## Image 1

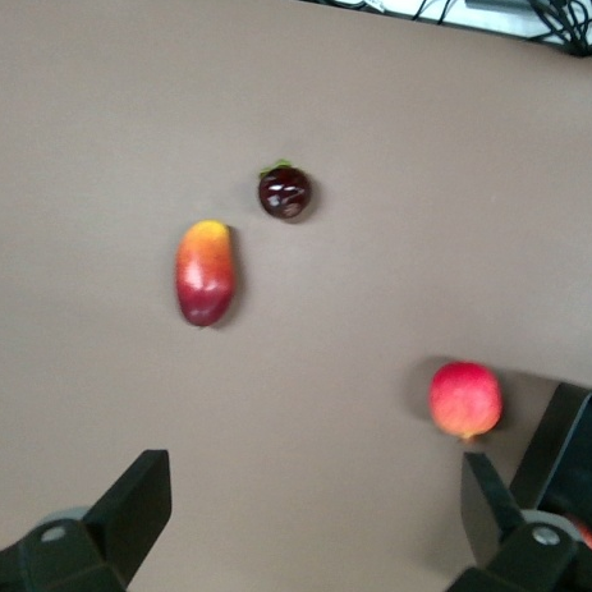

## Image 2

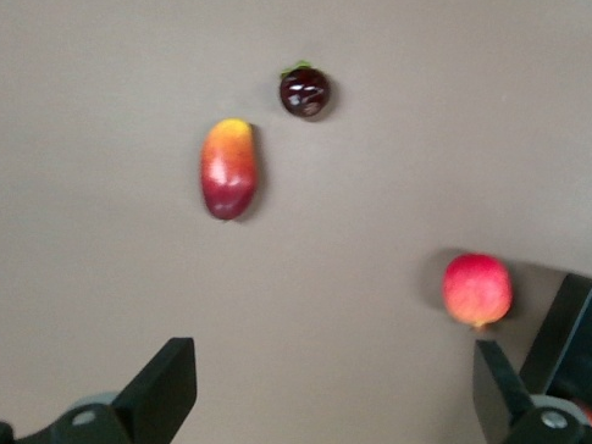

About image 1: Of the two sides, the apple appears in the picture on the right.
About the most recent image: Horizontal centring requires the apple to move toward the left.
